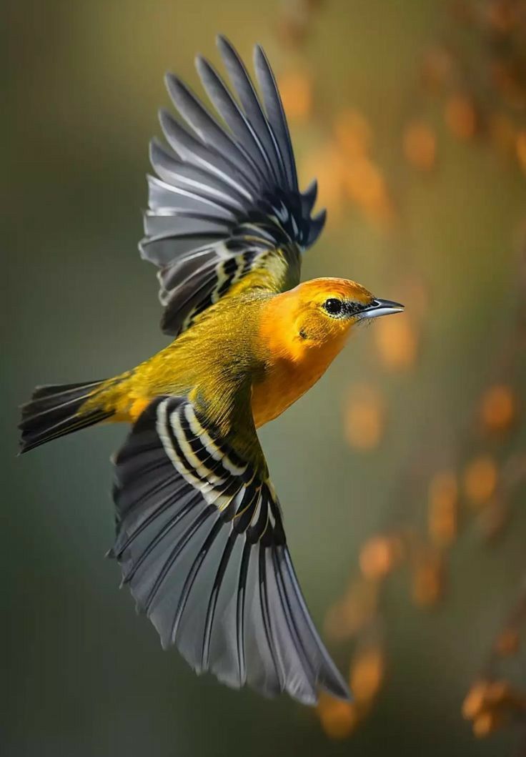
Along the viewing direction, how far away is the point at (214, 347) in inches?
17.2 inches
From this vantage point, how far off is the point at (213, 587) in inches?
16.1 inches
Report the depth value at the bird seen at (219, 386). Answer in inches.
16.7 inches
